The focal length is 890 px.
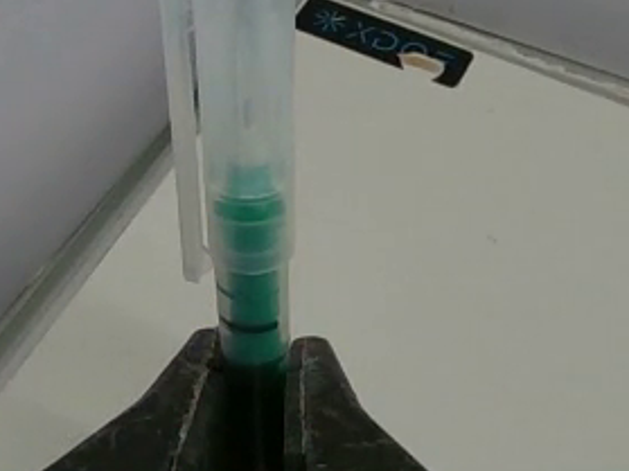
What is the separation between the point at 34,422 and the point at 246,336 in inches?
12.11

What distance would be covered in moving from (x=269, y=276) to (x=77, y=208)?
40.4cm

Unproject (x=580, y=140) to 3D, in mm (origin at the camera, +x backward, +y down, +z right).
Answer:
(-508, -54, 151)

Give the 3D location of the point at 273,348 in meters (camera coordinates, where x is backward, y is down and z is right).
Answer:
(-0.122, 0.016, -0.006)

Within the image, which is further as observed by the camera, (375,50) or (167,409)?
(375,50)

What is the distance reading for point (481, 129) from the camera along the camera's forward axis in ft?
1.670

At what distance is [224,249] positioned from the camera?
112 mm

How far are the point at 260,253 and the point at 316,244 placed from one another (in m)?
0.346

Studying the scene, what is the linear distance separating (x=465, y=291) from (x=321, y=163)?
108mm

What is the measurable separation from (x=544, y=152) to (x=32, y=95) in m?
0.277

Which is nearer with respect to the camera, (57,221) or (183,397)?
(183,397)

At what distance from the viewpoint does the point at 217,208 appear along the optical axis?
0.109m

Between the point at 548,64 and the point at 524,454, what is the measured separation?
0.259 meters

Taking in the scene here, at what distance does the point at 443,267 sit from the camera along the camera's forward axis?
1.488 ft

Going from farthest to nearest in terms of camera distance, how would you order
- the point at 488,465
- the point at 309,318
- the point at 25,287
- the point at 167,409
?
the point at 25,287, the point at 309,318, the point at 488,465, the point at 167,409

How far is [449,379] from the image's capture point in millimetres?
417

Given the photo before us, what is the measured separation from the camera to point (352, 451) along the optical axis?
3.62 inches

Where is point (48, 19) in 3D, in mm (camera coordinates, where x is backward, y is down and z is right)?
(-402, -99, -121)

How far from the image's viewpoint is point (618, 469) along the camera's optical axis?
39.5cm

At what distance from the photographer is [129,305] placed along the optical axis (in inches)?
17.01

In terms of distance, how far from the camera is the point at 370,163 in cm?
49.1

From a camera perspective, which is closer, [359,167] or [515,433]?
[515,433]

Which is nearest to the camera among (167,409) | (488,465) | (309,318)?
(167,409)
